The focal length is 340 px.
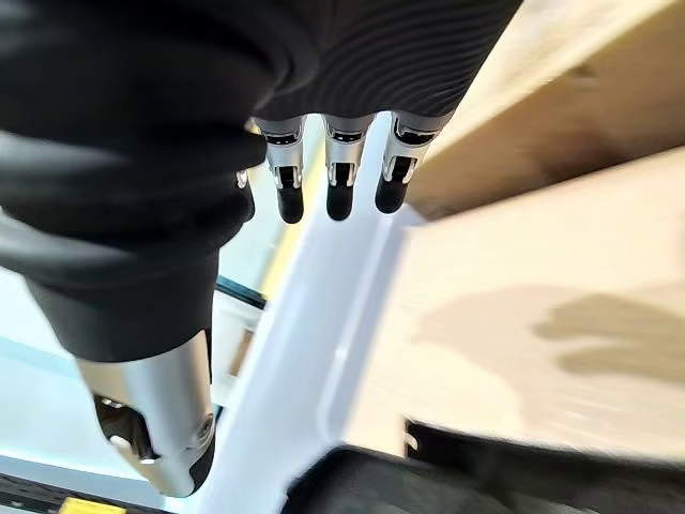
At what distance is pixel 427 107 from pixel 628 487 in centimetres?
14.0

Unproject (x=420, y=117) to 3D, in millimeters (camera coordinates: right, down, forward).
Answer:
(27, -45, 98)

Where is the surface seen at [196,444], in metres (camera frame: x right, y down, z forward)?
(-0.033, 0.044, 0.087)

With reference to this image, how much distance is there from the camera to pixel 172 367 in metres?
0.071

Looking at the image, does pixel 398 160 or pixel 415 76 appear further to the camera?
pixel 398 160

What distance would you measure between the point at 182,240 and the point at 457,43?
2.63 inches

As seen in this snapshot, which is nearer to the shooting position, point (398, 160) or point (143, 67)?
point (143, 67)

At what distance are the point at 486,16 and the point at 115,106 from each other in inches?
2.65

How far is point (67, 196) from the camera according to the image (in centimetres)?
4.6

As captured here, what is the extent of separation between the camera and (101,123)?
1.69 inches

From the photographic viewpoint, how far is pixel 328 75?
0.073 m

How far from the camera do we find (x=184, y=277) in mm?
62

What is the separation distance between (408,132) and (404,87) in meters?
0.042

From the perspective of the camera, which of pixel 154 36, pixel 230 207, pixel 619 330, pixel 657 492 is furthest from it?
pixel 619 330

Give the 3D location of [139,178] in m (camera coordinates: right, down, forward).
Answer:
(-0.026, -0.013, 0.048)

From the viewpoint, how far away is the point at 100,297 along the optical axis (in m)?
0.057

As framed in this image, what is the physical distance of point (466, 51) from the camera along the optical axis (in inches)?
2.84

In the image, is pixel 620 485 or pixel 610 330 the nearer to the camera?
pixel 620 485

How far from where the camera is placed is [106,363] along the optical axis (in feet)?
0.215

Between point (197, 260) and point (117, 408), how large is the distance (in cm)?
4.0

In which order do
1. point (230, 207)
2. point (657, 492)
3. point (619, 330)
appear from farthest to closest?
1. point (619, 330)
2. point (657, 492)
3. point (230, 207)

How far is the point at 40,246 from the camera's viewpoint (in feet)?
0.164
